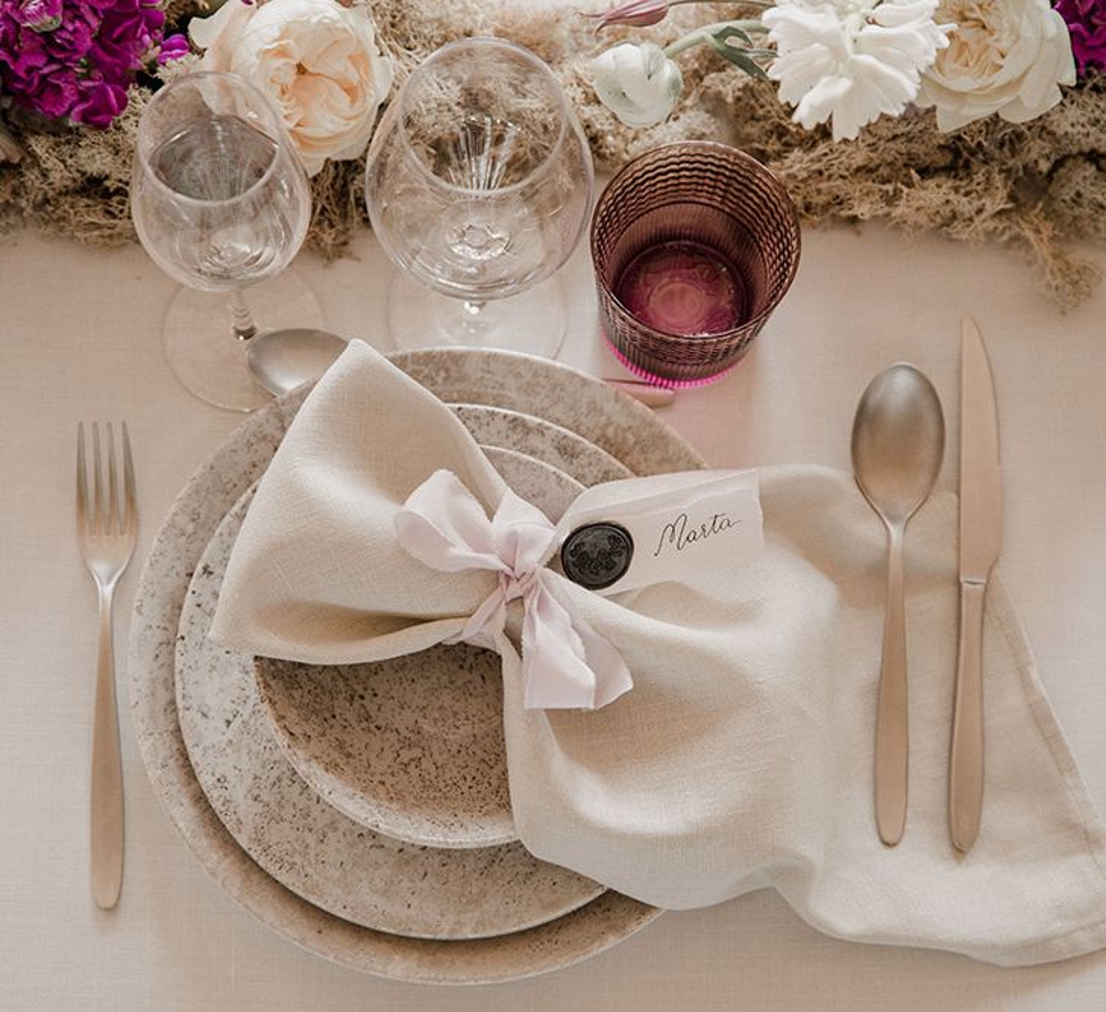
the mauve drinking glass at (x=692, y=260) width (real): 0.088 m
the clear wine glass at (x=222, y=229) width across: 0.068 m
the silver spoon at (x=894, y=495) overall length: 0.205 m
